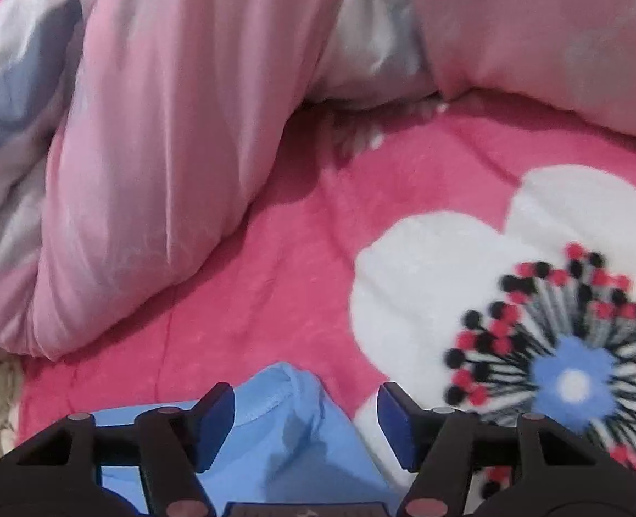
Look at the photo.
Q: How far back from the lens is the surface at <418, 40>? No need to be exact.
A: 22 cm from the camera.
Q: Is the surface at <619, 276> set back farther from the camera than the surface at <169, 450>?
A: yes
Q: how far away is the surface at <350, 206> from the camera in this shot
No need to be exact.
A: Maybe 26 cm.
Q: what's the real distance the surface at <169, 450> to the surface at <43, 264>
No need to be exact.
A: Close to 28 cm.
